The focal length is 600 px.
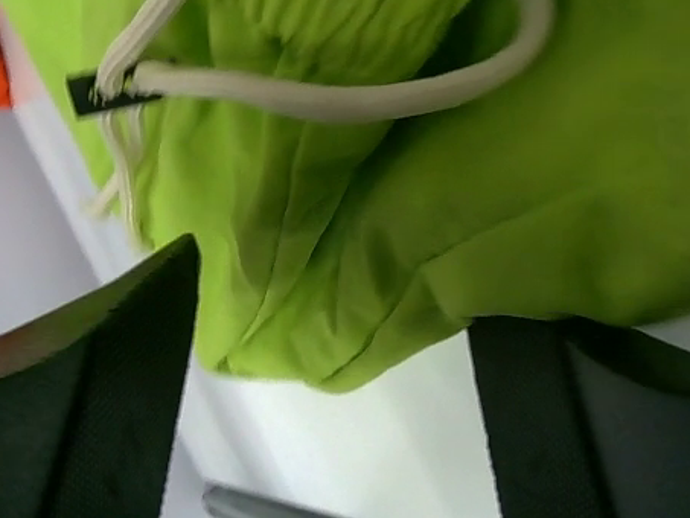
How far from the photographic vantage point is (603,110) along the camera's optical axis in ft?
0.37

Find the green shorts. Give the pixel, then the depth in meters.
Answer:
(524, 92), 0.119 meters

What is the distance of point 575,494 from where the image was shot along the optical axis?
0.10 metres

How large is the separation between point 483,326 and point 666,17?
7.4cm

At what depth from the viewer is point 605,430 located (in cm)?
9.3

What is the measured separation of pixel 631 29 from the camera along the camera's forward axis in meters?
0.10

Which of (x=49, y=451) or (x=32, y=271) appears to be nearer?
(x=49, y=451)

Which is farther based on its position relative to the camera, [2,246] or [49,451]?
[2,246]

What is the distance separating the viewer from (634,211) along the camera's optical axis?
4.46 inches

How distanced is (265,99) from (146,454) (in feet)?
0.25

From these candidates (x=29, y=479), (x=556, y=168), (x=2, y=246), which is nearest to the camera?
(x=29, y=479)

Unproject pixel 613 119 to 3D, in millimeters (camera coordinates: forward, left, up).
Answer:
(111, -50, 26)

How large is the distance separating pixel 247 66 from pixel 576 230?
7.6cm

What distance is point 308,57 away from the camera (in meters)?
0.12

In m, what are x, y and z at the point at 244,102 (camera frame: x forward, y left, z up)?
(0.121, 0.021, 0.032)

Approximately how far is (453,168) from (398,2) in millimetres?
38

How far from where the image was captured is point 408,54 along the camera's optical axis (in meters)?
0.12

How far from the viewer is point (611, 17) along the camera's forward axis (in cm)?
10.5
